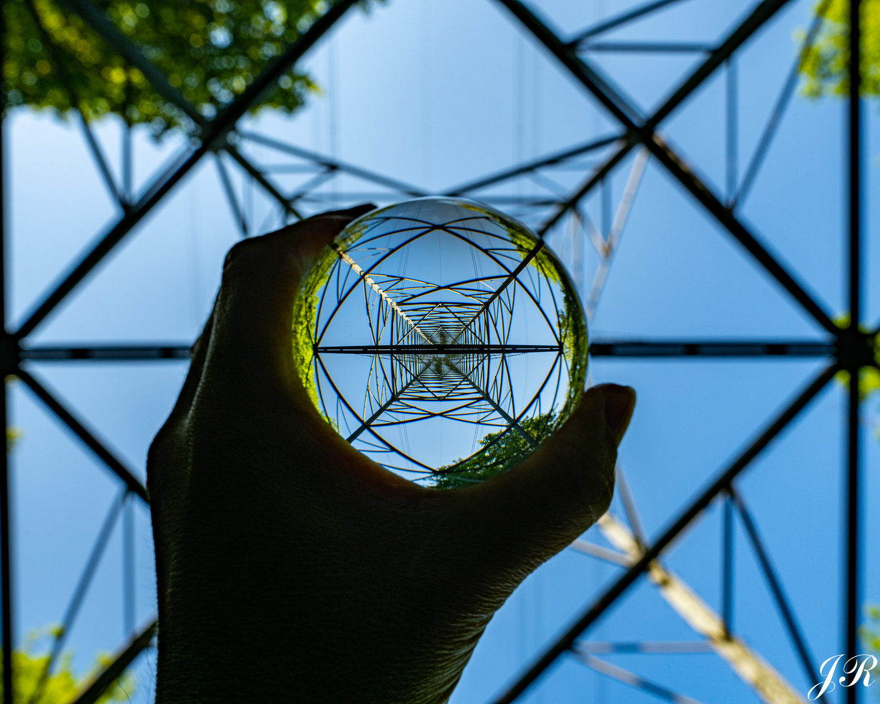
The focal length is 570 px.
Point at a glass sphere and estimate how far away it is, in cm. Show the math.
Pixel: (441, 339)
Edges: (314, 266), (568, 414)
Apparent size = sqrt((568 - 314)^2 + (414 - 266)^2) = 294 px
Real size: about 8.0 cm
Depth = focal length * real size / apparent size = 570 * 8.0 / 294 = 15.5 cm
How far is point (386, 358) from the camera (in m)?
0.151
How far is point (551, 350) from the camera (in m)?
0.159
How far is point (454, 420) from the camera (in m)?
0.147
